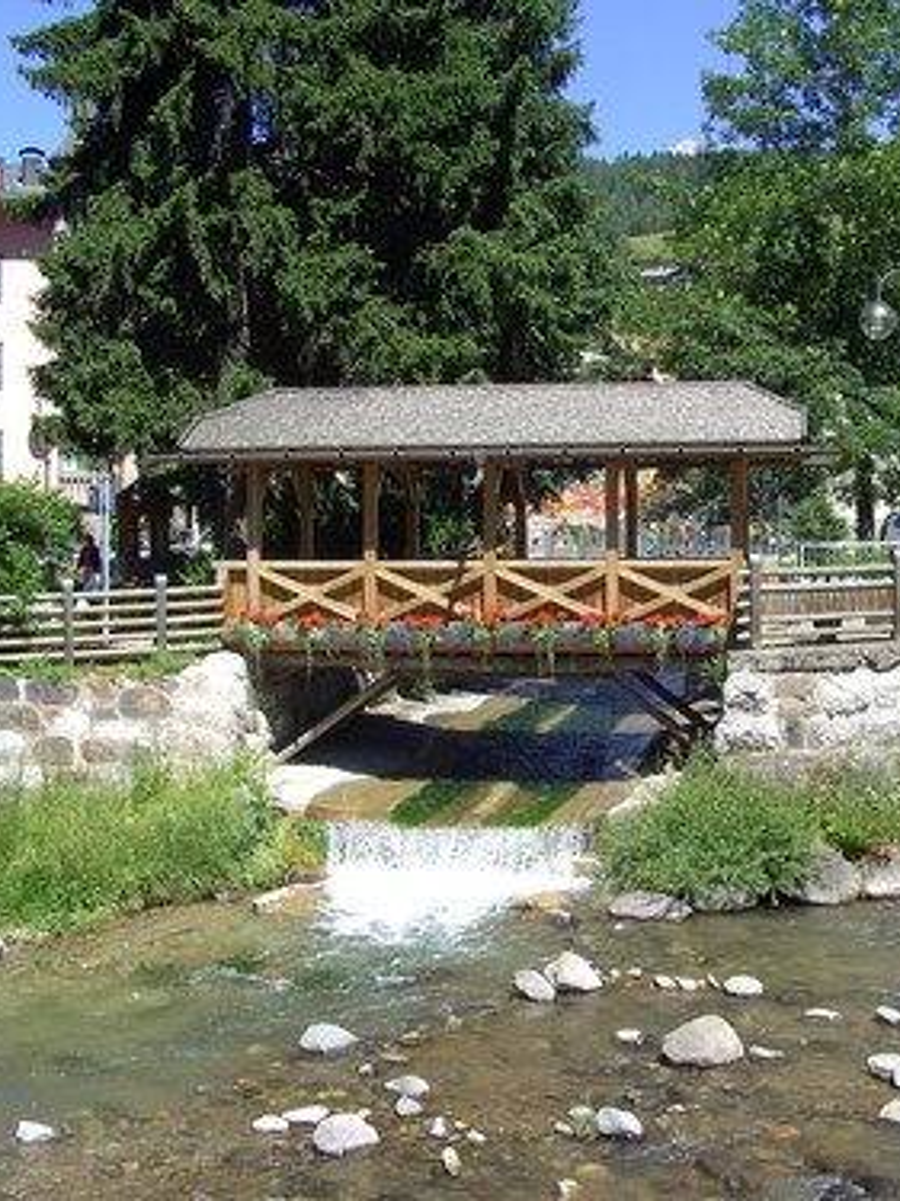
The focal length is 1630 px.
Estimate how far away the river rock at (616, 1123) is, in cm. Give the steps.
Endpoints: (594, 1122), (644, 1127)
True size: about 34.8 cm
Size in pixels = sqrt((644 - 594)^2 + (1127 - 1122)^2) = 50 px
Distance from the camera = focal length * true size / size in pixels = 1630 * 34.8 / 50 = 1134.5 cm
